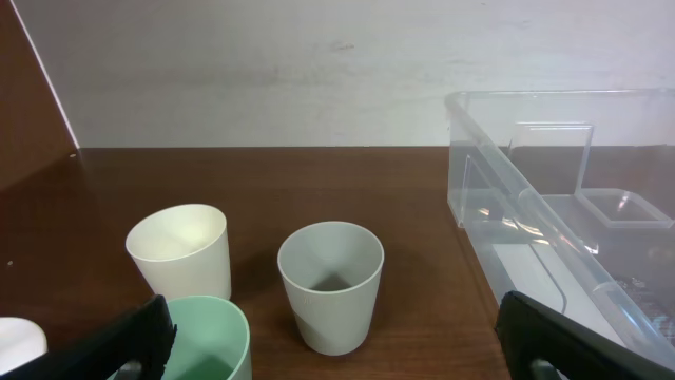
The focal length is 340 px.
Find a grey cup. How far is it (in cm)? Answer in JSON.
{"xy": [331, 253], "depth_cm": 29.2}
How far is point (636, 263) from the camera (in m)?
0.345
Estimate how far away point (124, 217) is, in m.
0.449
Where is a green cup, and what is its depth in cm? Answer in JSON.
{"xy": [212, 344], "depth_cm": 23.4}
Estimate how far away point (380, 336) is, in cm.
28.6
